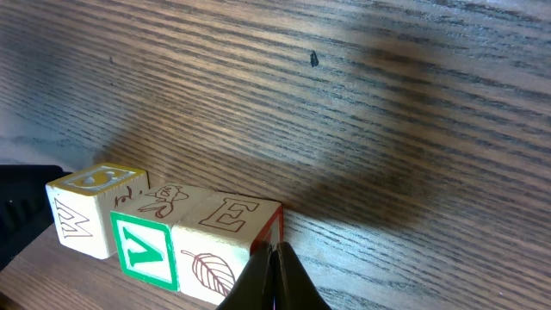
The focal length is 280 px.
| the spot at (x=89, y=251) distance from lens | 120 millimetres |
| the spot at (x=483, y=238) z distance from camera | 88 millimetres |
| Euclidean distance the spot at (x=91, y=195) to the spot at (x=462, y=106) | 134 millimetres |
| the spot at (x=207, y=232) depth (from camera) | 93 millimetres |
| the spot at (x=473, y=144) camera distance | 82 millimetres |
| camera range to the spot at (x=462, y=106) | 80 millimetres |
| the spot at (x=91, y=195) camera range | 110 millimetres |
